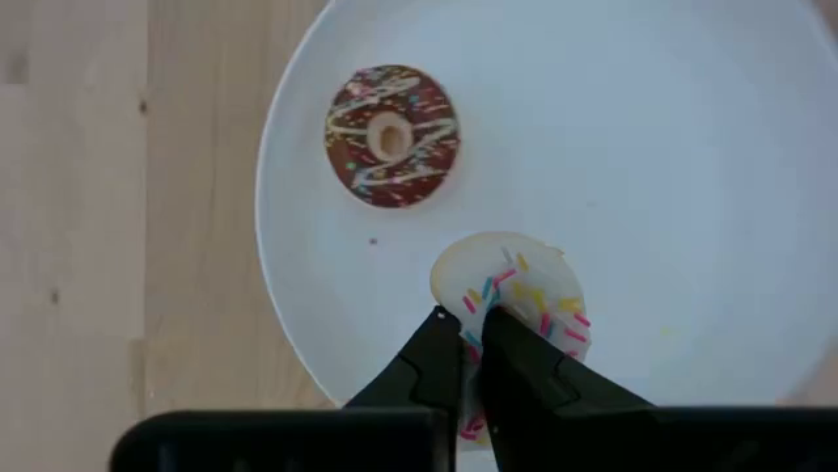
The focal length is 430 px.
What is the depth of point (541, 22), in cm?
14.1
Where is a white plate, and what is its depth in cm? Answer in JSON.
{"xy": [647, 109], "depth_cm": 14.8}
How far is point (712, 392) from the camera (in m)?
0.142
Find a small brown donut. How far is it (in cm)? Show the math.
Pixel: (390, 119)
Edges: (392, 66), (392, 206)
Size in pixels = 206 - 66 = 140 px
Physical size ≈ 4.5 cm
Depth = focal length × physical size / size in pixels = 430 × 4.5 / 140 = 13.8 cm
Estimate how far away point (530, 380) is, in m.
0.065
